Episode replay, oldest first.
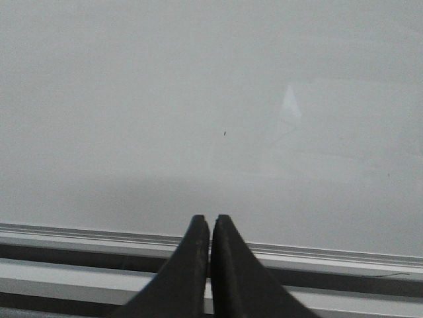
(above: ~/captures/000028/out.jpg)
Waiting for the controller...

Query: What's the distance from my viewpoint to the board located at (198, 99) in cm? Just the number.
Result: 21.2
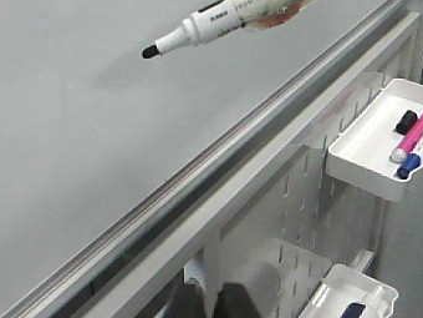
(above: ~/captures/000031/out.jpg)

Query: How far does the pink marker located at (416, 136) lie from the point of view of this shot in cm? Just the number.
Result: 65.9
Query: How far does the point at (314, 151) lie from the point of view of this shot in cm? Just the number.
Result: 57.2
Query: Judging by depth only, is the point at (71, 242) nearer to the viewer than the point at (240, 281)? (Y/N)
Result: Y
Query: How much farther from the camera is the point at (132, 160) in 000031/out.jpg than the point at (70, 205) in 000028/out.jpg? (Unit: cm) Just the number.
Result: 6.1
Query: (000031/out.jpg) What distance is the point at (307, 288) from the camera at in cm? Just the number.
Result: 71.8
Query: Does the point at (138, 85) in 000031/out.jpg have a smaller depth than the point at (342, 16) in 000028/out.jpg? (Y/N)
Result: N
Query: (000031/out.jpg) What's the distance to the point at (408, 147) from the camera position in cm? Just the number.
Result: 64.5
